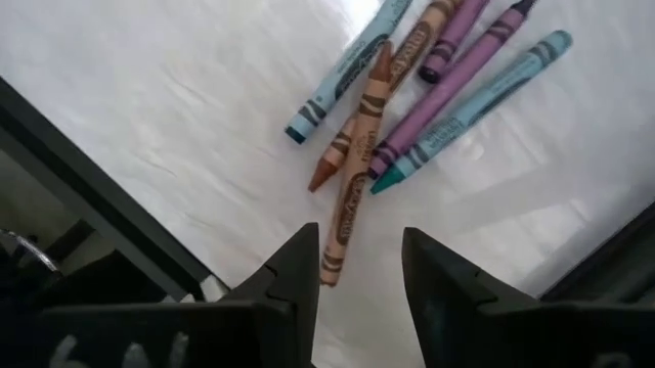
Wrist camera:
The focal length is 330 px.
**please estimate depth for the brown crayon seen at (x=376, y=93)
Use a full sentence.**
The camera is 117 millimeters from the brown crayon seen at (x=376, y=93).

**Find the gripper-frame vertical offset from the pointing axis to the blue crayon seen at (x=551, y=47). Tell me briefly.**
It's 61 millimeters up.

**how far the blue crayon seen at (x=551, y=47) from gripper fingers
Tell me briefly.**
Around 99 millimeters, I'd say.

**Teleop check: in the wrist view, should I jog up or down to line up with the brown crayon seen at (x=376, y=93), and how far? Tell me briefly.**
It's 45 millimeters up.

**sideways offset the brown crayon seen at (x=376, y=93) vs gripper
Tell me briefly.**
It comes to 5 millimeters right.

